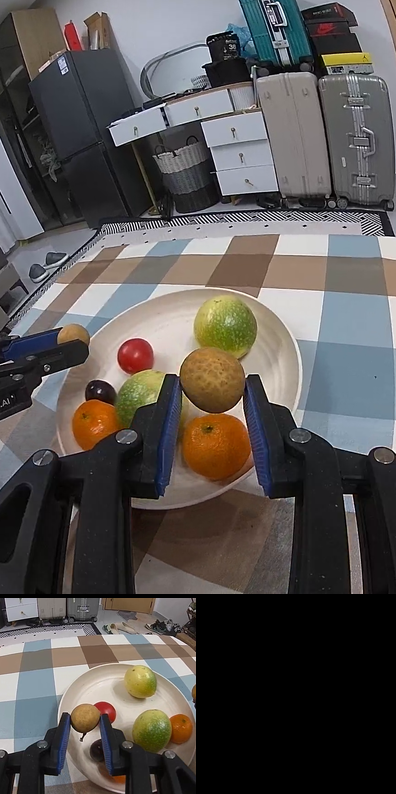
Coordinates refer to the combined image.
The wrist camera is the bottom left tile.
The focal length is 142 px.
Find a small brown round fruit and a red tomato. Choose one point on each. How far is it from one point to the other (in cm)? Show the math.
Small brown round fruit: at (85, 720), depth ≈ 11.5 cm
Red tomato: at (108, 709), depth ≈ 16.8 cm
Difference across the image ≈ 2.8 cm
Depth difference = 16.8 - 11.5 = 5.3 cm
Total distance = √(difference across the image² + depth difference²) = √(2.8² + 5.3²) = 6.0 cm
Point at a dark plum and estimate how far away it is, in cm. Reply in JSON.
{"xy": [96, 750], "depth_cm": 13.8}
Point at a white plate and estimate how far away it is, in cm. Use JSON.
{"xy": [100, 686], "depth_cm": 22.7}
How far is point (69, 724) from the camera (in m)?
0.114
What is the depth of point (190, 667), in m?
0.305
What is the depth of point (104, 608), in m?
2.230
